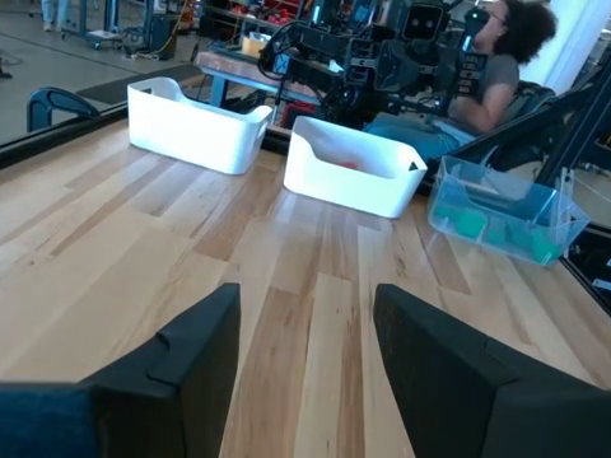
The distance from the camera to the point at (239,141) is 56.2cm.
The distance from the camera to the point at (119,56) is 453.8cm.
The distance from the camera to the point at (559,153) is 69.3cm.
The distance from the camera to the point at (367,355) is 33.6cm.
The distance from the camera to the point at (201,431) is 6.9cm.
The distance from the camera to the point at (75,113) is 58.5cm.
